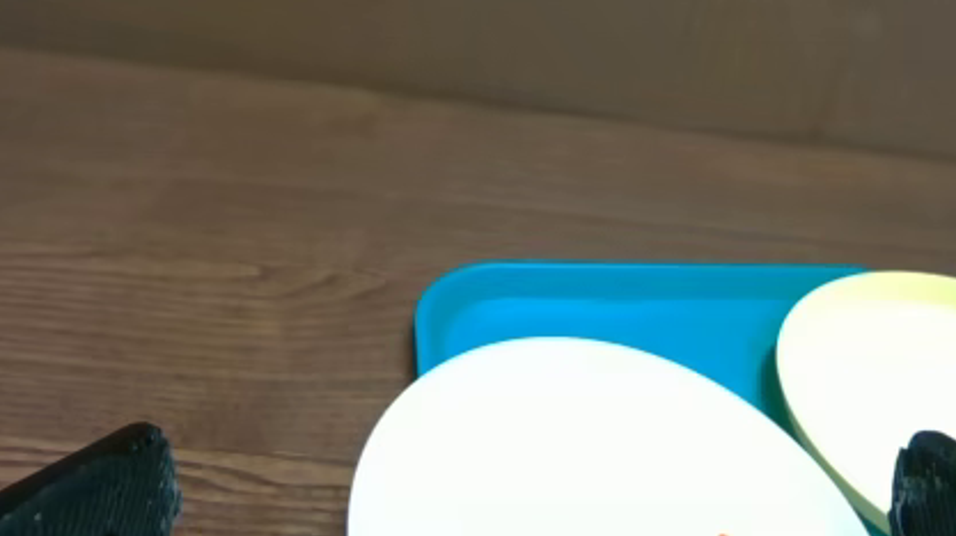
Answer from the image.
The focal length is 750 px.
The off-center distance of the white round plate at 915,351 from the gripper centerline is nineteen centimetres to the right.
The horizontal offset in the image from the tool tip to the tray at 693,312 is nine centimetres to the right.
